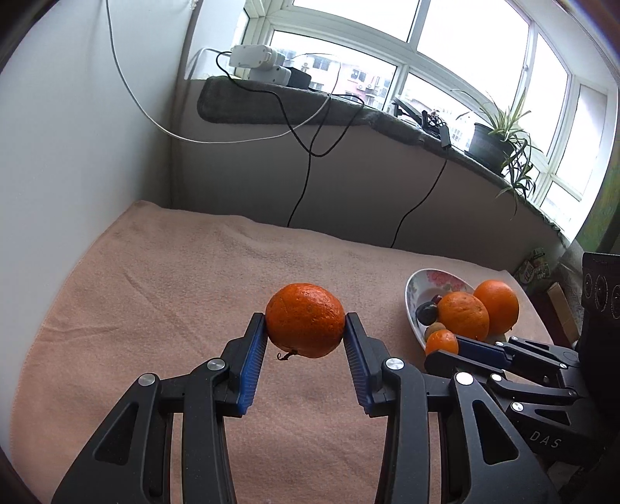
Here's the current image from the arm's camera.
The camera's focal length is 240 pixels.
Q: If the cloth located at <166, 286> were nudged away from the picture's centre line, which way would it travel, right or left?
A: left
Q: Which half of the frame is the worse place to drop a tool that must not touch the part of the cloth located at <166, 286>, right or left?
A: left
